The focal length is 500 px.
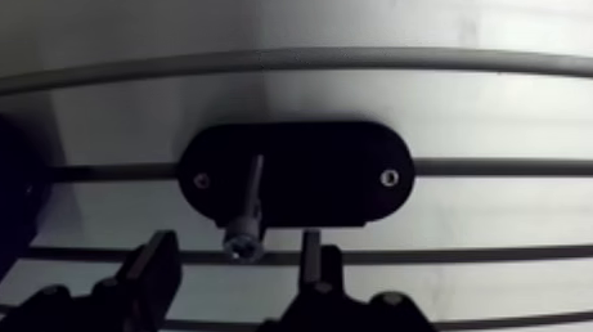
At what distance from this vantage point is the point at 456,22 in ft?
0.612

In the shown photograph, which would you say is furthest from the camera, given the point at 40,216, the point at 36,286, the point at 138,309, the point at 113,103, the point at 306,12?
the point at 36,286

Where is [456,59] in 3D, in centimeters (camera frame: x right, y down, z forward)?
(6.7, -4.6, 19.8)

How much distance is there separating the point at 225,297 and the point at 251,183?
3.62 inches

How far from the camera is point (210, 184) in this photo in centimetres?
21.6

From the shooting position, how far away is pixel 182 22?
19.6 cm

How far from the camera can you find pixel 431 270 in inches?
9.48

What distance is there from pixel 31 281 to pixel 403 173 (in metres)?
0.231

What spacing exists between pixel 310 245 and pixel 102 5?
0.135 meters

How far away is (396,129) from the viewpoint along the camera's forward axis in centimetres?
20.9

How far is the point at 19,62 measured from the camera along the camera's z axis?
0.681 feet

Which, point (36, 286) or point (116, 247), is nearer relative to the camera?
point (116, 247)

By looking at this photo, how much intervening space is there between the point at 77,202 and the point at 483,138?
0.202 m

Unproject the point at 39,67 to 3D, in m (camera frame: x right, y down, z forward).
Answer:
(-0.122, -0.048, 0.208)

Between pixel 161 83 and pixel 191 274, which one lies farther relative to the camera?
pixel 191 274

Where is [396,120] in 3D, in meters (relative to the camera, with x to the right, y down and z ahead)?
(0.042, -0.020, 0.207)

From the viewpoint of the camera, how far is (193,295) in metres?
0.260

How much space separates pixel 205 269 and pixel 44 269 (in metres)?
0.105

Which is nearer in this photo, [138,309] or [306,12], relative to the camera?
[138,309]

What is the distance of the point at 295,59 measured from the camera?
20.4cm

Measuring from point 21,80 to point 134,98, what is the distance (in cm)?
6.7

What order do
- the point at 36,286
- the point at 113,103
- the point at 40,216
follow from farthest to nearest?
the point at 36,286, the point at 40,216, the point at 113,103

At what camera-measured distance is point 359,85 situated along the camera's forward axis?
7.95 inches
